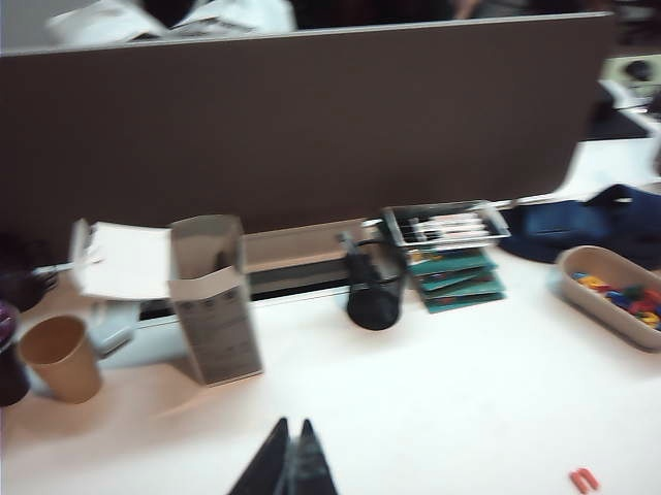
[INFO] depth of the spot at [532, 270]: 30.9 inches
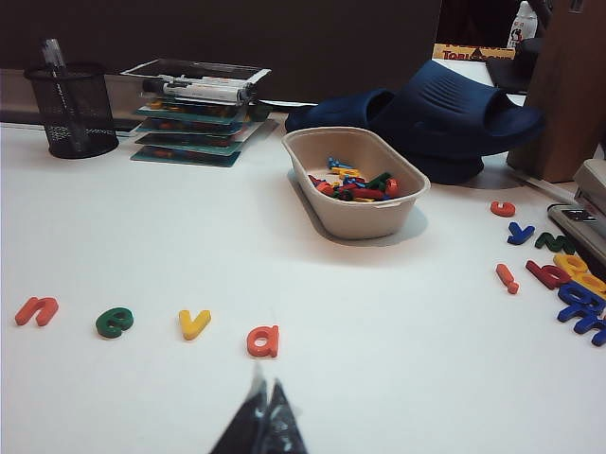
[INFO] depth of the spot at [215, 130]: 22.1 inches
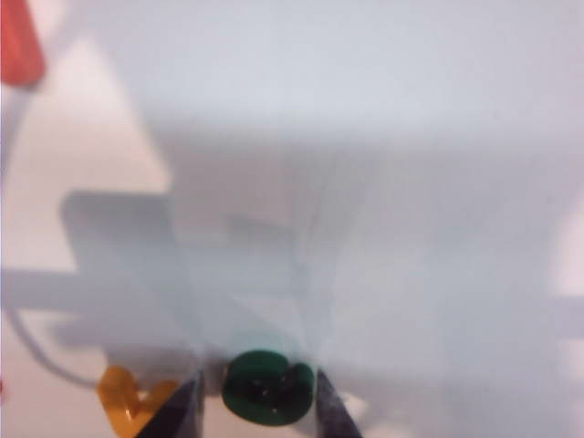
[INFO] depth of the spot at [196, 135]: 3.1 inches
